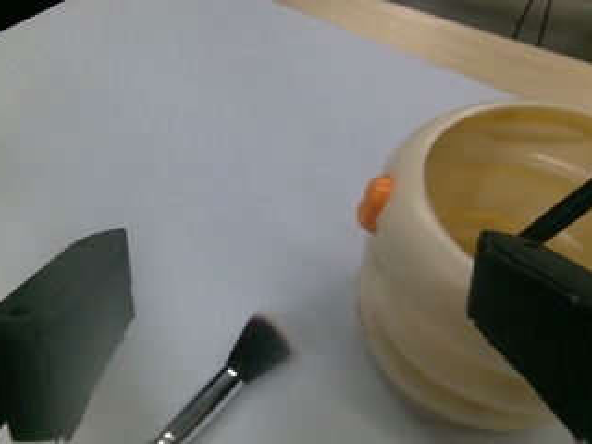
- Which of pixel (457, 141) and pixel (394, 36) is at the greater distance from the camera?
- pixel (394, 36)
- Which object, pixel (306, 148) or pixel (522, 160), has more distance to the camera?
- pixel (306, 148)
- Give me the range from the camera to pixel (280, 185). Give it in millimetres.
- about 259 mm
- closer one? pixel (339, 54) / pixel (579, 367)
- pixel (579, 367)
